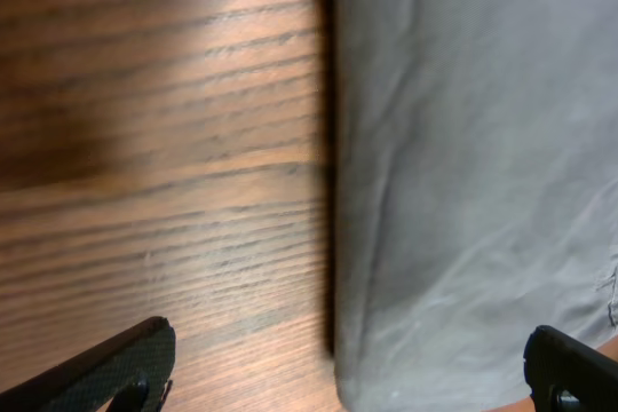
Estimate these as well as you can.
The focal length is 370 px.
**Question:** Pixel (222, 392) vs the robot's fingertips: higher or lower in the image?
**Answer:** Lower.

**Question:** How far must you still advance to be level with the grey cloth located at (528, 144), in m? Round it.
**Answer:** 0.10 m.

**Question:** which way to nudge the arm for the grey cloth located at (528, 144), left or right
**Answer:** Right.

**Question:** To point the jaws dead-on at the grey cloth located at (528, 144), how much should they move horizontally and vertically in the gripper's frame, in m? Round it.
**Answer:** Right: 0.08 m, up: 0.02 m.

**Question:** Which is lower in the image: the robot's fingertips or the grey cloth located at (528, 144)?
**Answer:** The robot's fingertips.

